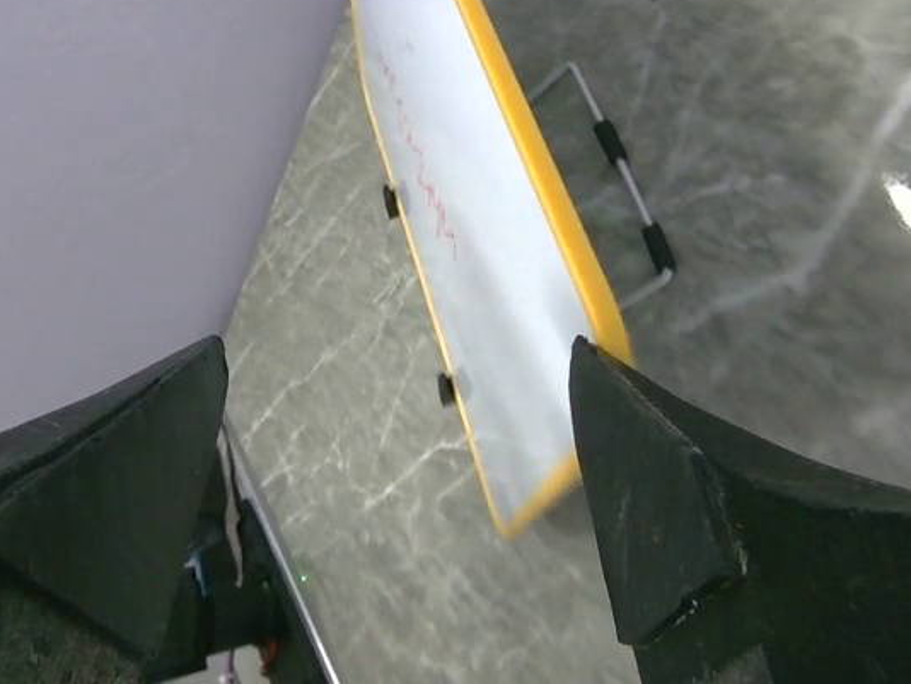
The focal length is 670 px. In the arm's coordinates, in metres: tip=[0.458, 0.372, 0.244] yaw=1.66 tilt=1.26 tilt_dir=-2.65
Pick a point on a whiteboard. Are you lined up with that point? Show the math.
Whiteboard: pixel (514, 282)
Where the gripper would land if it went straight down: (812, 377)
Gap right in the image ~ -0.018 m
Gap up in the image ~ 0.025 m
Image right, in the arm's axes = (cos(yaw), sin(yaw)) = (cos(1.66), sin(1.66)) = (-0.089, 0.996)
Image up, in the arm's axes = (-sin(yaw), cos(yaw)) = (-0.996, -0.089)
Move = gap right * image right + gap up * image up = -0.018 * (-0.089, 0.996) + 0.025 * (-0.996, -0.089) = (-0.023, -0.020) m
Target = tip + move = (0.458, 0.372) + (-0.023, -0.020) = (0.435, 0.352) m
Length of the move = sqrt((-0.023)**2 + (-0.020)**2) = 0.030 m
Lined up (within 0.02 m)? 0.030 >= 0.02, so no
